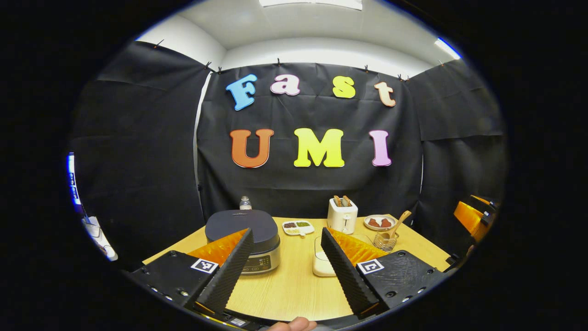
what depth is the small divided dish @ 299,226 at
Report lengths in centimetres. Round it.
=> roughly 71 centimetres
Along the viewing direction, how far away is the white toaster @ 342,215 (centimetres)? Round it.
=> roughly 58 centimetres
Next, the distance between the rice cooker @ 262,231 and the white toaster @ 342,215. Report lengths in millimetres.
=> roughly 377 millimetres
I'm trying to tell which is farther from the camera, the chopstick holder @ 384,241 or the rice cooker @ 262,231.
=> the chopstick holder
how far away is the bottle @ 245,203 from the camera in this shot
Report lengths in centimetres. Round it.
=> roughly 70 centimetres
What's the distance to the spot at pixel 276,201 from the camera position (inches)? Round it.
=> roughly 37 inches
